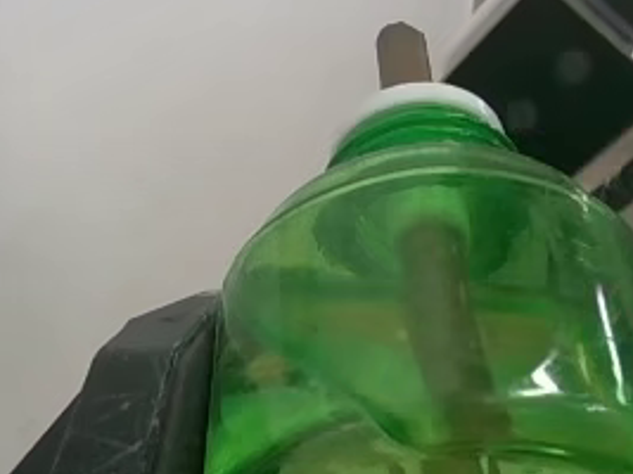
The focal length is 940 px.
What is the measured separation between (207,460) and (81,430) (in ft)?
0.04

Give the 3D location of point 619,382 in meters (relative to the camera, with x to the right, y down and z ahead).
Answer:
(0.024, 0.012, 0.073)

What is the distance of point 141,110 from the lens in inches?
13.94

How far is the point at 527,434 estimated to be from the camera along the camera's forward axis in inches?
2.77

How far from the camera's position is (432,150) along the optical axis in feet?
0.30

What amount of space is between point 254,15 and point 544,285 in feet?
1.22

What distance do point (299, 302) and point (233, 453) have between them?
15 mm

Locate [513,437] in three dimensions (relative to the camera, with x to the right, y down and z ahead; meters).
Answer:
(0.015, 0.015, 0.070)

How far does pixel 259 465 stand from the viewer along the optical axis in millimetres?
74

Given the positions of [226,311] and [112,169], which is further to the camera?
[112,169]

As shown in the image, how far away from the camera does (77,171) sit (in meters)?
0.32

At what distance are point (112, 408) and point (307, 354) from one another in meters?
0.02

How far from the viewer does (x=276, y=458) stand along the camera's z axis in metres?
0.07

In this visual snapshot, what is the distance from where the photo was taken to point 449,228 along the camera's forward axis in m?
0.08

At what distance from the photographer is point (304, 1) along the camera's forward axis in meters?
0.48

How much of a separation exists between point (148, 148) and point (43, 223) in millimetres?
68

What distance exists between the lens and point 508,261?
0.269 ft

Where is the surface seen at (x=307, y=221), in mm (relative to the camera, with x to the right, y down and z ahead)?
(-1, -1, 90)
